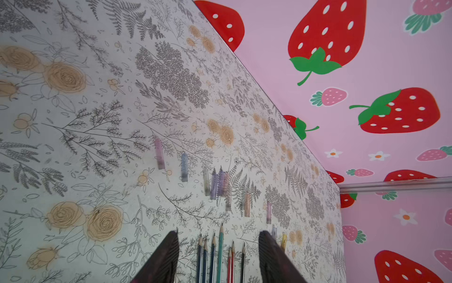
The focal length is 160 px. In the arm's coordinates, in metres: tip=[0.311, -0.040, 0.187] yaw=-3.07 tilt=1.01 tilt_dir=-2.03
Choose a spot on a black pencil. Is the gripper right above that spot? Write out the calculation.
Black pencil: pixel (214, 241)
Spot straight below the gripper: (142, 221)
Offset right in the image ≈ 0.124 m
Offset up in the image ≈ -0.035 m
Image right, in the arm's axes = (cos(yaw), sin(yaw)) = (cos(-3.07), sin(-3.07)) = (-0.997, -0.072)
Image up, in the arm's axes = (-sin(yaw), cos(yaw)) = (0.072, -0.997)
Move = offset right * image right + offset up * image up = 0.124 * (-0.997, -0.072) + (-0.035) * (0.072, -0.997) = (-0.126, 0.026) m
New position = tip + move = (0.311, -0.040) + (-0.126, 0.026) = (0.185, -0.014) m
Distance to move = sqrt((-0.126)^2 + 0.026^2) = 0.129 m
Lined up (within 0.02 m)? 0.129 >= 0.02, so no
